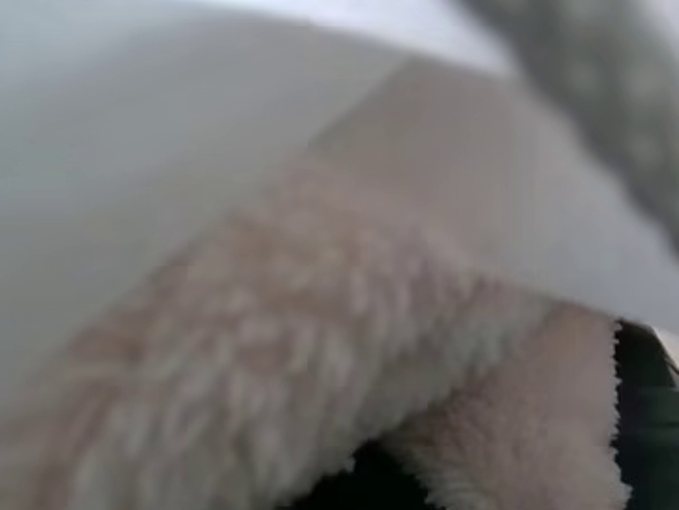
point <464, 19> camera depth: 0.09 metres
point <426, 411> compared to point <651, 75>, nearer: Point <426, 411>
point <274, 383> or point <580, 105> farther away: Point <580, 105>
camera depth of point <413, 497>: 0.06 metres
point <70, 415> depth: 0.07 metres
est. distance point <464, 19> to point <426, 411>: 0.05 metres
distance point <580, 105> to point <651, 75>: 0.01 metres
